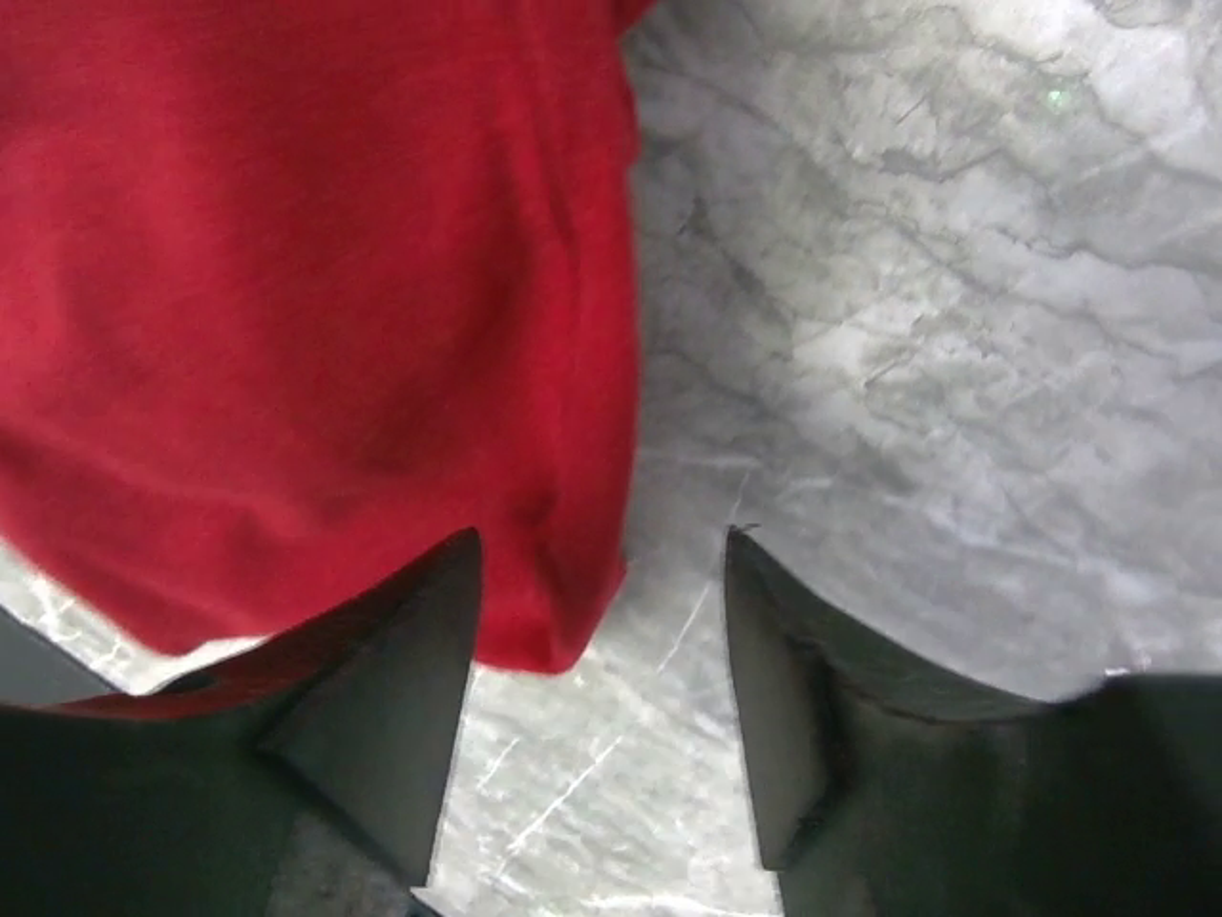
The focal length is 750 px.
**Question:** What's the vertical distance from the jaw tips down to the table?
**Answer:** 0.8 inches

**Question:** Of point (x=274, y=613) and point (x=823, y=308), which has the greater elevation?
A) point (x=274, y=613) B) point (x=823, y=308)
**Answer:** A

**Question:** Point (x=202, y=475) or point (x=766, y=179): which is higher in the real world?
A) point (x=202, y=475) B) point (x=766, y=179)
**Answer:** A

